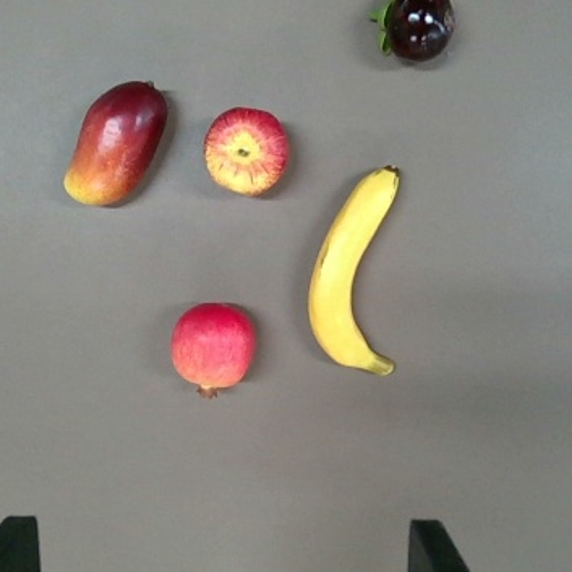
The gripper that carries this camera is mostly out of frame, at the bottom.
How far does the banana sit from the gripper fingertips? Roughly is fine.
about 42cm
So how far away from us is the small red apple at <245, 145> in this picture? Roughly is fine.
about 52cm
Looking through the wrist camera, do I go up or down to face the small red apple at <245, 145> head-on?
up
